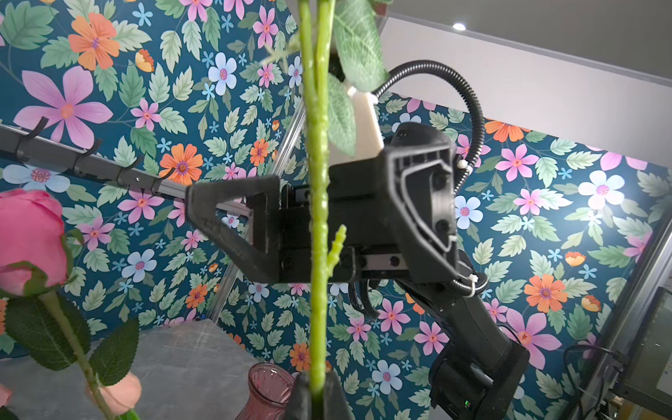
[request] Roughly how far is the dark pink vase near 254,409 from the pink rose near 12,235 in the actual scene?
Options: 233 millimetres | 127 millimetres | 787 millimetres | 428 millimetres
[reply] 428 millimetres
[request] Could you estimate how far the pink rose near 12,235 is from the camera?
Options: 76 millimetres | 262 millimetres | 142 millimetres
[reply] 142 millimetres
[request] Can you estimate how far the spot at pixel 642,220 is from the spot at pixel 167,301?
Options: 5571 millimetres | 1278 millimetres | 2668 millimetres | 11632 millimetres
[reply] 1278 millimetres
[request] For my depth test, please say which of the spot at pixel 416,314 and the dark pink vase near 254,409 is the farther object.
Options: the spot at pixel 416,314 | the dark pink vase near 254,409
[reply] the spot at pixel 416,314
